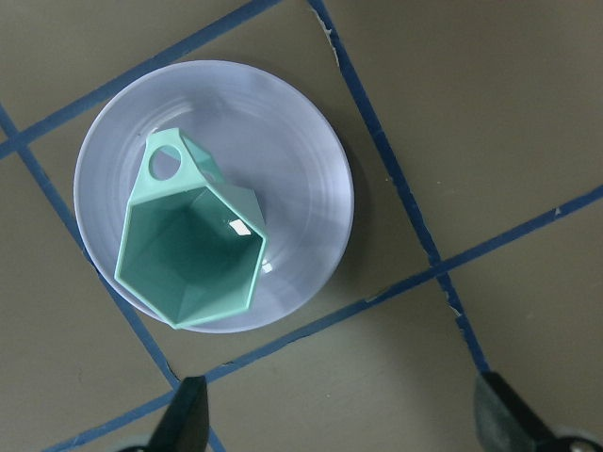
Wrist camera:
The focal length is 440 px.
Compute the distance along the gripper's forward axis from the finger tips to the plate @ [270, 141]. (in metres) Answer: It's 0.178 m.
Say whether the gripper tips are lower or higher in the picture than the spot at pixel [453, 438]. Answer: In the picture, the gripper tips appear higher than the spot at pixel [453, 438].
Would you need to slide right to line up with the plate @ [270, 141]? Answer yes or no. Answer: No.
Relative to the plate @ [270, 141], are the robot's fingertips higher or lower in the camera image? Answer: The robot's fingertips are lower in the camera image.
